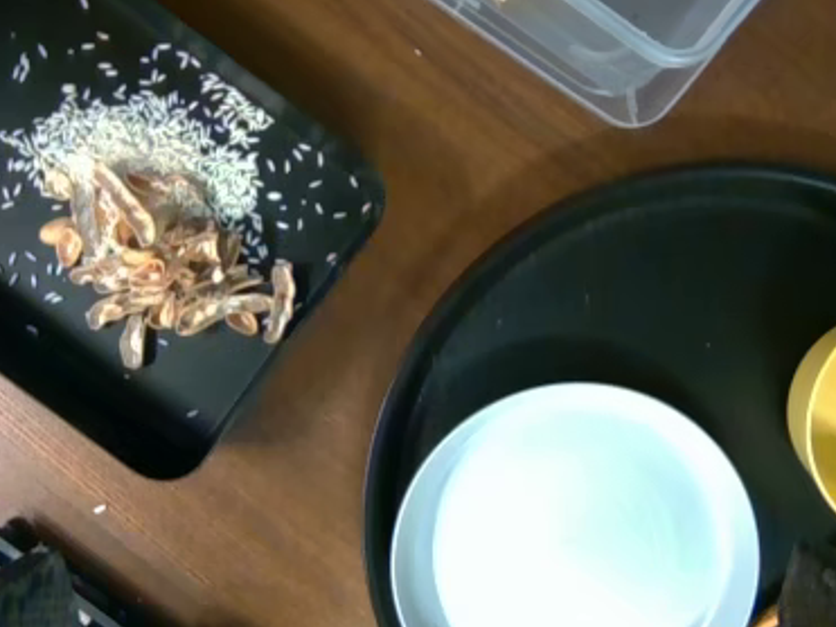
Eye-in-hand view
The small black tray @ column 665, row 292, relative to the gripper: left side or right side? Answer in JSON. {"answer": "right"}
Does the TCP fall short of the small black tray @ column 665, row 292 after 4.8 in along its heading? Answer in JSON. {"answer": true}
